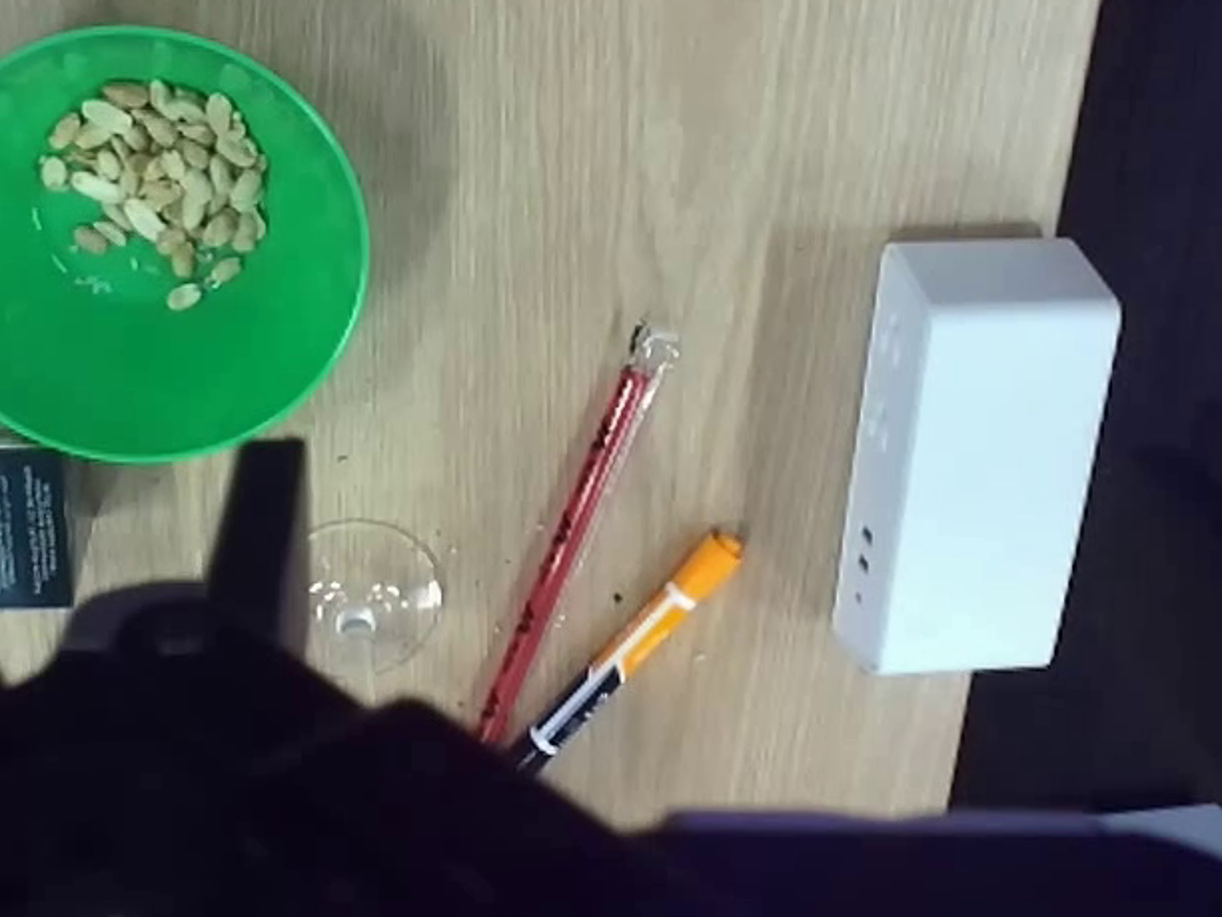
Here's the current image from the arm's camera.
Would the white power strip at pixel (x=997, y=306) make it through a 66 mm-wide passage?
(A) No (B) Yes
A

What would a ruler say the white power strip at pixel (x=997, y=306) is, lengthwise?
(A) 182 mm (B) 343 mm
A

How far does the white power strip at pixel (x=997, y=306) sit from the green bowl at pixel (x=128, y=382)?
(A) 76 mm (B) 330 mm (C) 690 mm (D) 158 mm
B

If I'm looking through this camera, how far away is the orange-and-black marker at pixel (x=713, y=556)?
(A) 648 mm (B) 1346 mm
A

